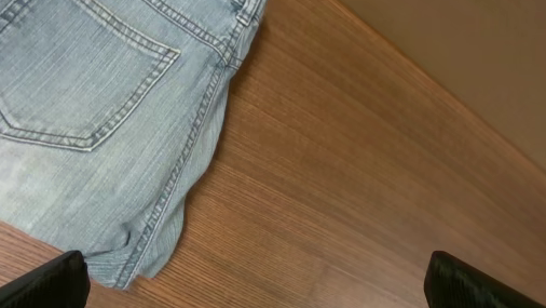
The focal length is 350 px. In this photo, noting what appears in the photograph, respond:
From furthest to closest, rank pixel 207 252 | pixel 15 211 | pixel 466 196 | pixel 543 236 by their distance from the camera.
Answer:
1. pixel 543 236
2. pixel 466 196
3. pixel 207 252
4. pixel 15 211

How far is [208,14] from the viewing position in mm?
296

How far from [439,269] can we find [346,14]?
39.3 cm

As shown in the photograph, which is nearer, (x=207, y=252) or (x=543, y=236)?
(x=207, y=252)

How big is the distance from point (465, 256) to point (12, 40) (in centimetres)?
53.2

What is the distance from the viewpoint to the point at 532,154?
20.33 inches

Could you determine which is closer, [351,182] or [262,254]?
[262,254]

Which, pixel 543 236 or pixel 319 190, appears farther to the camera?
pixel 543 236

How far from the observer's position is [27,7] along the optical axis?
266 mm

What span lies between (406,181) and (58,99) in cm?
37.4

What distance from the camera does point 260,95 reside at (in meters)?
0.37

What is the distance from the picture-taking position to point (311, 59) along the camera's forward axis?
1.304ft

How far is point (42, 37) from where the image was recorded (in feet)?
0.88

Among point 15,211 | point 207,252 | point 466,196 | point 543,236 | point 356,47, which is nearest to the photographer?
point 15,211

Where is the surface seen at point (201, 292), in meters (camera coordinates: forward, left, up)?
(0.316, 0.065, -0.125)

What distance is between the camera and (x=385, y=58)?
1.449ft

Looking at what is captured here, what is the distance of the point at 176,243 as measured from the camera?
0.31 meters

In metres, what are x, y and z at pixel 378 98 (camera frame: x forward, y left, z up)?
(0.429, -0.127, 0.067)

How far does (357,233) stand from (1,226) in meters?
0.33

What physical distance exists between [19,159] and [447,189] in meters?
0.46

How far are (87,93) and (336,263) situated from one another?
0.949 ft

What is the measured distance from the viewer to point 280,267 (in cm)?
35.0

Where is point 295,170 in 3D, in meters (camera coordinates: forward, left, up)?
(0.371, -0.023, -0.017)
